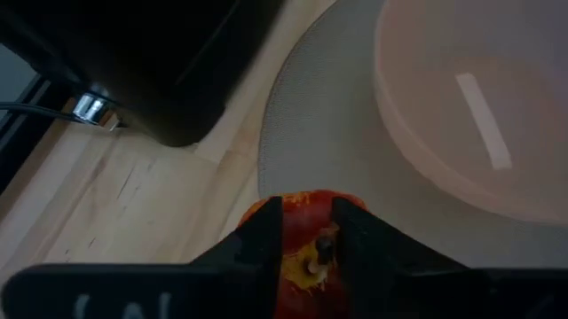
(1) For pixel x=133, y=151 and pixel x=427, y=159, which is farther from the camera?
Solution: pixel x=133, y=151
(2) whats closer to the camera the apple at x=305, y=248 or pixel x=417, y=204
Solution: apple at x=305, y=248
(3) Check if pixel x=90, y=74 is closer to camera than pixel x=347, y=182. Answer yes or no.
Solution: Yes
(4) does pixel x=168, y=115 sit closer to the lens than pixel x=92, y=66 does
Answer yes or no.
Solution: No
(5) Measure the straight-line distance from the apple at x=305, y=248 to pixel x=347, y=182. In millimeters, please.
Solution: 103
